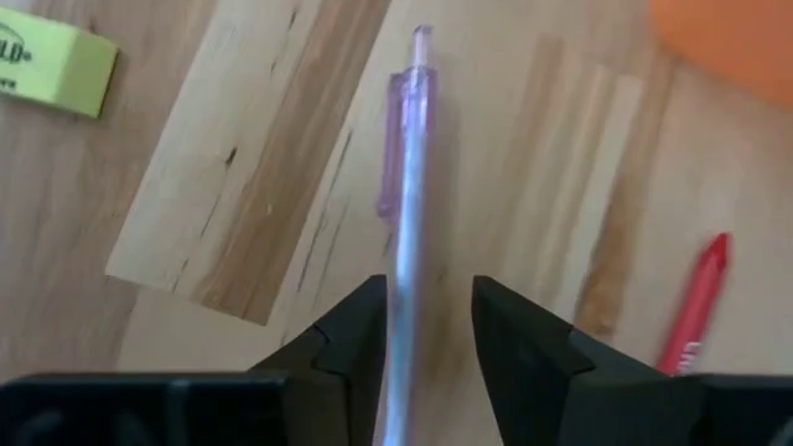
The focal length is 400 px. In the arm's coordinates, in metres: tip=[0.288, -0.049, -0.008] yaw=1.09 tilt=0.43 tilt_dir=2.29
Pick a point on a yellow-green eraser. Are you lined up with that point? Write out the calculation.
Yellow-green eraser: at (56, 57)
Where the gripper would land: (429, 293)
Gap right in the picture: about -0.098 m
Gap up in the picture: about 0.060 m
Picture right, in the arm's axes = (cos(yaw), sin(yaw)) = (cos(1.09), sin(1.09)) = (0.462, 0.887)
Picture up, in the arm's axes = (-sin(yaw), cos(yaw)) = (-0.887, 0.462)
Move = gap right * picture right + gap up * picture up = -0.098 * (0.462, 0.887) + 0.060 * (-0.887, 0.462) = (-0.098, -0.059) m
Target = tip + move = (0.288, -0.049) + (-0.098, -0.059) = (0.190, -0.108) m
Length of the move = sqrt((-0.098)^2 + (-0.059)^2) = 0.114 m
Lined up (within 0.02 m)? 0.114 >= 0.02, so no
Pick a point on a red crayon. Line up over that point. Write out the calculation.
Red crayon: at (682, 351)
Where the gripper would land: (429, 293)
Gap right in the picture: about 0.084 m
Gap up in the picture: about -0.021 m
Picture right, in the arm's axes = (cos(yaw), sin(yaw)) = (cos(1.09), sin(1.09)) = (0.462, 0.887)
Picture up, in the arm's axes = (-sin(yaw), cos(yaw)) = (-0.887, 0.462)
Move = gap right * picture right + gap up * picture up = 0.084 * (0.462, 0.887) + (-0.021) * (-0.887, 0.462) = (0.057, 0.065) m
Target = tip + move = (0.288, -0.049) + (0.057, 0.065) = (0.345, 0.016) m
Length of the move = sqrt(0.057^2 + 0.065^2) = 0.086 m
Lined up already (within 0.02 m)? 0.086 >= 0.02, so no
